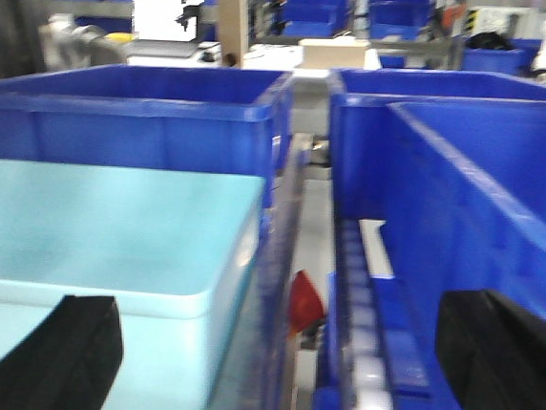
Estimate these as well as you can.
Along the viewing direction, how far away is the blue bin near 111,228 in centimeters?
54.1
Distance between the blue bin near 111,228 and pixel 68,109 please
Report lengths in centimeters.
13.9
Tell me: the tub near 130,114 or pixel 275,354, which is nearer the camera?
pixel 275,354
Quick one: depth of pixel 44,384 in centimeters?
8.6
From this vantage point, how far off is pixel 93,182 in centimeters?
49.5
From the camera's point of view, is pixel 68,109 or pixel 445,334 farther away?
pixel 68,109
